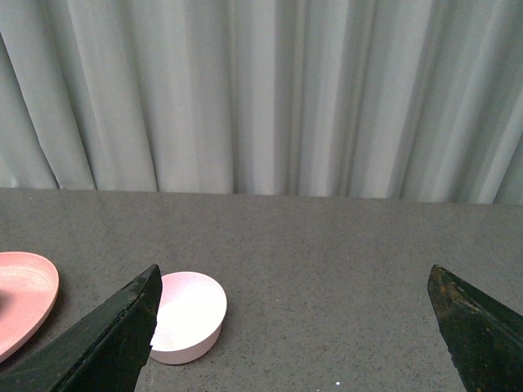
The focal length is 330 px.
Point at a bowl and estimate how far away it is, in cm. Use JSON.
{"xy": [192, 315], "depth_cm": 44.4}
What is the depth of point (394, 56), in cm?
60.2
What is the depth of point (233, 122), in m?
0.69
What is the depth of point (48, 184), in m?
0.76
